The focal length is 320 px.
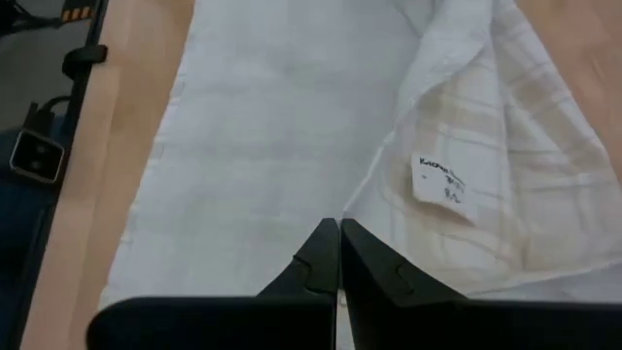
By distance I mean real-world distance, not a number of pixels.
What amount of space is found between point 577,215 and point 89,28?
1.880ft

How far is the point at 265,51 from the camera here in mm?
349

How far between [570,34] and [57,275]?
0.534m

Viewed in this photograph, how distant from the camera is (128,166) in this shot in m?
0.321

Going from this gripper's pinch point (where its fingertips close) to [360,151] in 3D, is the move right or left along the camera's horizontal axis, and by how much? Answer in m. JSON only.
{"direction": "right", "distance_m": 0.032}

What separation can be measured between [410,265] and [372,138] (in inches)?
8.90

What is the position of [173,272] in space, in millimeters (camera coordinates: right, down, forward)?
(-121, 82, 272)

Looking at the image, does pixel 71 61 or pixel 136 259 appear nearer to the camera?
pixel 136 259

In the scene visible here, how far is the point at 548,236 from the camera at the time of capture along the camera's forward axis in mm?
226

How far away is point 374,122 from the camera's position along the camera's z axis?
294 millimetres

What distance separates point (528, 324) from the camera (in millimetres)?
36

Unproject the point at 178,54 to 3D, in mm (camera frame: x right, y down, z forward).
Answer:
(-160, -145, 370)

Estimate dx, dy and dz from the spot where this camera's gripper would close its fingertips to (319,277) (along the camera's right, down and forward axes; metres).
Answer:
(-0.009, 0.002, -0.043)

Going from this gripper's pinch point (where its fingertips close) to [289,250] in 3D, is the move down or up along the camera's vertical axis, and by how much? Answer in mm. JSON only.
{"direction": "down", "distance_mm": 42}

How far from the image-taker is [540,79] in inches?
10.41

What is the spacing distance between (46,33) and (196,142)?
207.8 centimetres

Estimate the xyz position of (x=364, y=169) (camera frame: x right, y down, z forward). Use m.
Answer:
(0.045, -0.007, 0.278)

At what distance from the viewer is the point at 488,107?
260mm

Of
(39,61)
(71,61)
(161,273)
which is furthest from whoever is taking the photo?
(39,61)

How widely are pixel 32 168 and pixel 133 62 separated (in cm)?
16.1

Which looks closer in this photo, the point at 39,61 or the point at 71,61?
the point at 71,61

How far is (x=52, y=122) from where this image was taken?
343 millimetres

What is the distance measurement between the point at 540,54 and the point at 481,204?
151 millimetres

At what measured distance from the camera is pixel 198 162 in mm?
309

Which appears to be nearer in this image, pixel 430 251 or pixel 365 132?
pixel 430 251

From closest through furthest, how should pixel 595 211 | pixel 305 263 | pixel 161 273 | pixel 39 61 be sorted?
pixel 305 263 < pixel 595 211 < pixel 161 273 < pixel 39 61

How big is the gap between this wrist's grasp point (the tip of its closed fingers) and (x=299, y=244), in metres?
0.161
